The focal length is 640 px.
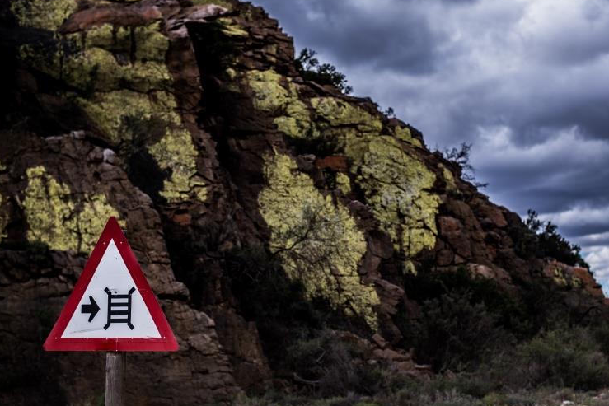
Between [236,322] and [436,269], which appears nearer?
[236,322]

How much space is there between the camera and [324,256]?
19831 mm

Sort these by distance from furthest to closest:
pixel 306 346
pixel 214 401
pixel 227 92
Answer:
1. pixel 227 92
2. pixel 306 346
3. pixel 214 401

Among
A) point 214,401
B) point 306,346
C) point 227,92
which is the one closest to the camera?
point 214,401

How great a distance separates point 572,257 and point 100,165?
79.3ft

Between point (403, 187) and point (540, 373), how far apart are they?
10.8 metres

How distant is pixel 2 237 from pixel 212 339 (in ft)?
16.2

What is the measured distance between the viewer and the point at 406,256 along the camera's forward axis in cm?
2314

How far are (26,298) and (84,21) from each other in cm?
869

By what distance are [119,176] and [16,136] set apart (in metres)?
2.39

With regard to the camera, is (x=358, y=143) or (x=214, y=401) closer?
(x=214, y=401)

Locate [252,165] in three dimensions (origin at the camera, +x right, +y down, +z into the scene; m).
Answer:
(-1.64, -1.20, 20.80)

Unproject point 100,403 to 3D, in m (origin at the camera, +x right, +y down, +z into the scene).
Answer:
(-3.83, 3.77, 12.27)

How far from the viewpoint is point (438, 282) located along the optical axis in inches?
870

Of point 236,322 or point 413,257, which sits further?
point 413,257

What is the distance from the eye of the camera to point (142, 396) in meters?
13.0

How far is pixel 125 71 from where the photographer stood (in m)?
18.4

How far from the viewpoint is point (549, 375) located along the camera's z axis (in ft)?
49.9

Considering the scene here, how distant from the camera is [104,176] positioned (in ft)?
51.2

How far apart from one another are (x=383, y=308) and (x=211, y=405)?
7939 mm

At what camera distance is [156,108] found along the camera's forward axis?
18313 mm

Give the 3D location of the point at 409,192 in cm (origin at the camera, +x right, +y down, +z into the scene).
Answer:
(408, -41, 2470)

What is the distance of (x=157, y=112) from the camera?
60.0 feet
